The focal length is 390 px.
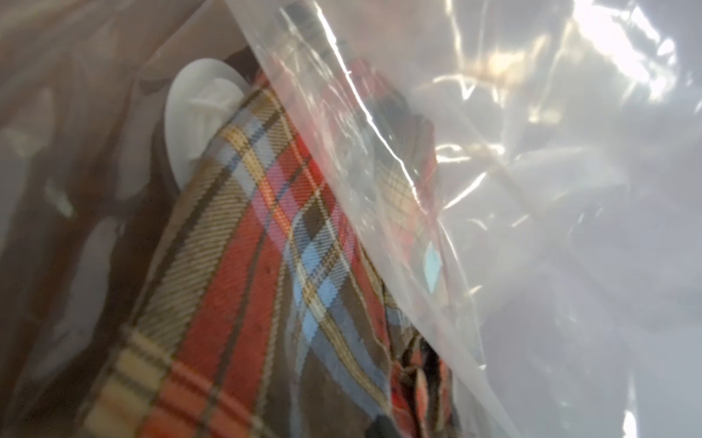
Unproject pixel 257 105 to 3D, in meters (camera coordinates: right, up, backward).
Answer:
(-0.027, 0.030, -0.107)

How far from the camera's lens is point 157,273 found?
6.6 cm

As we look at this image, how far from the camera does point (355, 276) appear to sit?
0.137 meters

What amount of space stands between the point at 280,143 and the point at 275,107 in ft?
0.042

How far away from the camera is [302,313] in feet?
0.326

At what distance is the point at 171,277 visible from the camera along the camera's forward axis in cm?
6.7

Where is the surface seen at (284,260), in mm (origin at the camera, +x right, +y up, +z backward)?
(-16, -9, -96)

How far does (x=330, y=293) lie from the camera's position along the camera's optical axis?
0.383 feet

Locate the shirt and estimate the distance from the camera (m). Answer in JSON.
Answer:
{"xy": [226, 304], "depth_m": 0.074}

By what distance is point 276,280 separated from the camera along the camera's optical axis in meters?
0.090

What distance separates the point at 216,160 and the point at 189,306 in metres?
0.032

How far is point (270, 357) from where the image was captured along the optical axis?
0.269 ft

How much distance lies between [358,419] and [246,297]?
0.172ft

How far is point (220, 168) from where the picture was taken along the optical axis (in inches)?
3.30
